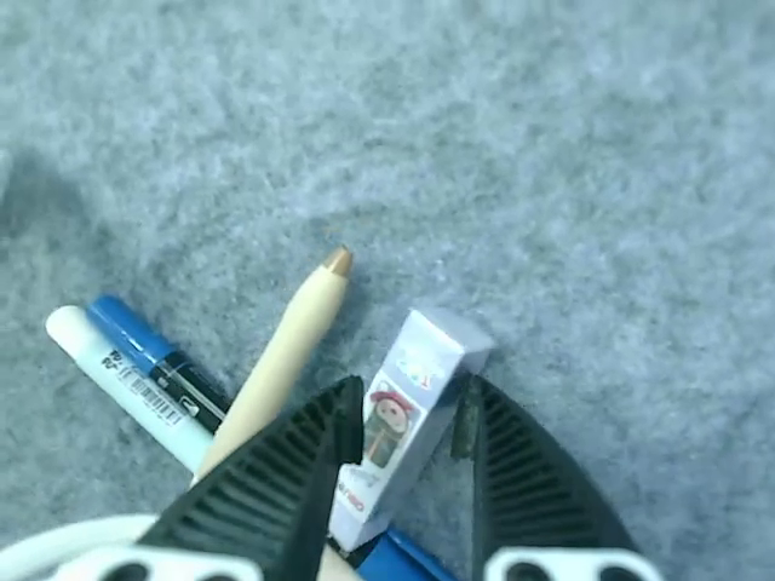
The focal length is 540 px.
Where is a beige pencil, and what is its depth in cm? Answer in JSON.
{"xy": [286, 356], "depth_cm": 12.8}
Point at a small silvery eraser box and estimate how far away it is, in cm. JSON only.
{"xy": [413, 401], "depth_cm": 12.4}
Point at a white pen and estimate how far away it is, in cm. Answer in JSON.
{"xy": [109, 364], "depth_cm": 14.8}
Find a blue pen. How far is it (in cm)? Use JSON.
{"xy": [151, 351], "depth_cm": 14.6}
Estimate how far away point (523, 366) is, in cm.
12.8
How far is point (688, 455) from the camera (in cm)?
12.3
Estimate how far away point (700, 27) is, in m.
0.10
